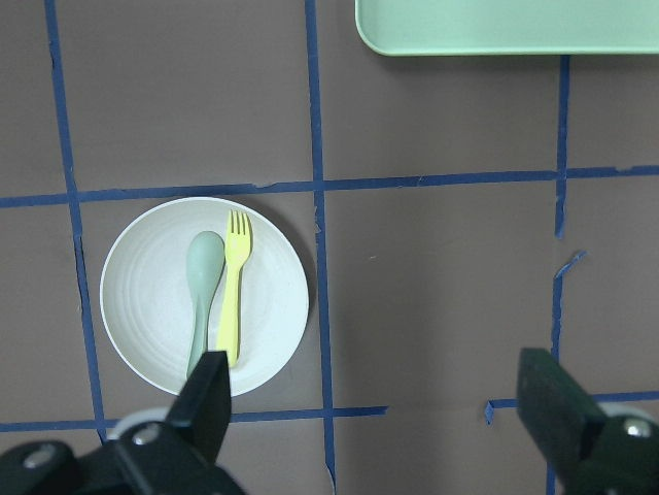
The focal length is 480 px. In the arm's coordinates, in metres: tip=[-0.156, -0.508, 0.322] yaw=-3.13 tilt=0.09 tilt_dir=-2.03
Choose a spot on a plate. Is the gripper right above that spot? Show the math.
Plate: at (145, 296)
Where the gripper would land: (343, 244)
Offset right in the picture ≈ -0.197 m
Offset up in the picture ≈ -0.048 m
Picture right, in the arm's axes = (cos(yaw), sin(yaw)) = (cos(-3.13), sin(-3.13)) = (-1.000, -0.012)
Picture up, in the arm's axes = (-sin(yaw), cos(yaw)) = (0.012, -1.000)
Move = offset right · picture right + offset up · picture up = -0.197 · (-1.000, -0.012) + (-0.048) · (0.012, -1.000) = (0.196, 0.050) m
Target = tip + move = (-0.156, -0.508) + (0.196, 0.050) = (0.040, -0.458) m
Distance to move = √(0.196² + 0.050²) = 0.202 m
Lined up (within 0.02 m)? 0.202 ≥ 0.02, so no
